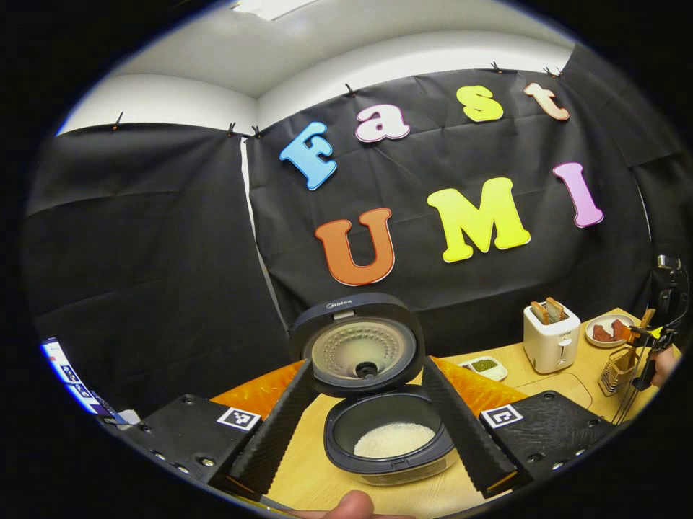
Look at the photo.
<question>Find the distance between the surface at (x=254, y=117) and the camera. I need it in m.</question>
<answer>1.443</answer>
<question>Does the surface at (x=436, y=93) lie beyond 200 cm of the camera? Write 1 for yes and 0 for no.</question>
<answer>0</answer>
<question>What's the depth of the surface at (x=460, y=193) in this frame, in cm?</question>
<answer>71.1</answer>
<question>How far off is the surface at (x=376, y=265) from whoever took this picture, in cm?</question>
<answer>84.0</answer>
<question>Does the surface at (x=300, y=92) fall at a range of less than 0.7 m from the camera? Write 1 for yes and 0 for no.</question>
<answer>0</answer>
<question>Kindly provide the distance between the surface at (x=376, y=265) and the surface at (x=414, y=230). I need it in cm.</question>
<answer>20.2</answer>
